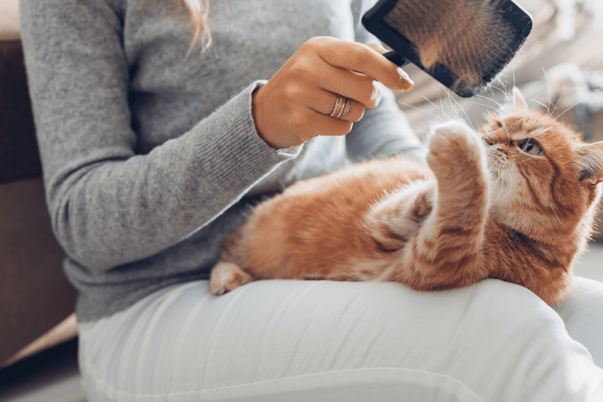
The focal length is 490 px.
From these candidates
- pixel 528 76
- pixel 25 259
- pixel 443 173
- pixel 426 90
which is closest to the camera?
pixel 443 173

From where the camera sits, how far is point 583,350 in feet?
1.69

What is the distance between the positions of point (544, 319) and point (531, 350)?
0.13 ft

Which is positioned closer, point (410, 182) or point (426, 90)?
point (410, 182)

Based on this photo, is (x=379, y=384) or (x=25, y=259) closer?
(x=379, y=384)

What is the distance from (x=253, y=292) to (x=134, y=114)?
0.36m

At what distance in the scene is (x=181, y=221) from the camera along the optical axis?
2.08 feet

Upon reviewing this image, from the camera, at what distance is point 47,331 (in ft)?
3.38

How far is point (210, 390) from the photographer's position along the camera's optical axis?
0.64m

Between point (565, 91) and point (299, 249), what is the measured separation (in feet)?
4.17

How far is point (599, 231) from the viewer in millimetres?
1586

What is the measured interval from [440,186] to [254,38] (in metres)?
0.39

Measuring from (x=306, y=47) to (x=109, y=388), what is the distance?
0.56 m

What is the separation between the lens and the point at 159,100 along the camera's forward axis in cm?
77

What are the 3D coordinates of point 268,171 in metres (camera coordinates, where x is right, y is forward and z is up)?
(-0.04, 0.60, 0.04)

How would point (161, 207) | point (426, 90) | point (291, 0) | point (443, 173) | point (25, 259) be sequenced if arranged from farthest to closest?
point (426, 90) → point (25, 259) → point (291, 0) → point (161, 207) → point (443, 173)

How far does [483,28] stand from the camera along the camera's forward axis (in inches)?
19.4

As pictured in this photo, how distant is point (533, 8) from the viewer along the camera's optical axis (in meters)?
1.65

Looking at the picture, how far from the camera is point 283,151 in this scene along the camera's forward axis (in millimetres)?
583

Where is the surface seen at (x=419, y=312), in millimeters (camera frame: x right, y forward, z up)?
(135, 560, -127)

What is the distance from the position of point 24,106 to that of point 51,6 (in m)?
0.28

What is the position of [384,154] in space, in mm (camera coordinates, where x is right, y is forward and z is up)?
(158, 912, 89)
